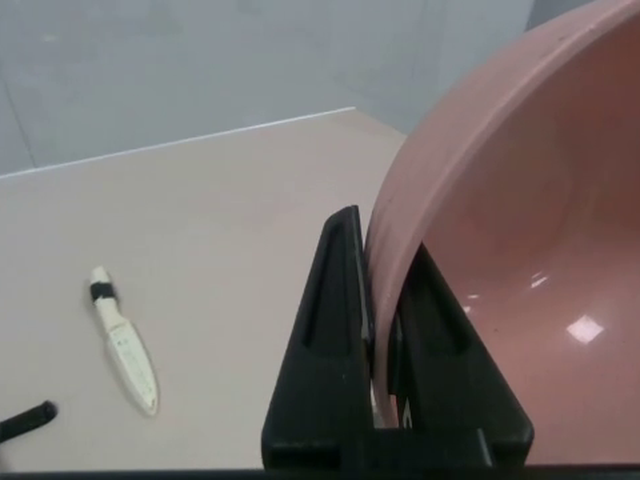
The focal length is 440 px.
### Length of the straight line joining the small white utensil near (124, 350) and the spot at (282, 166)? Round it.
around 0.45 m

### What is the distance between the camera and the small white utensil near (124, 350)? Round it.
around 0.41 m

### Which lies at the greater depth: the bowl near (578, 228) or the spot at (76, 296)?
the spot at (76, 296)

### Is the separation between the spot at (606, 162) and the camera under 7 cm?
no

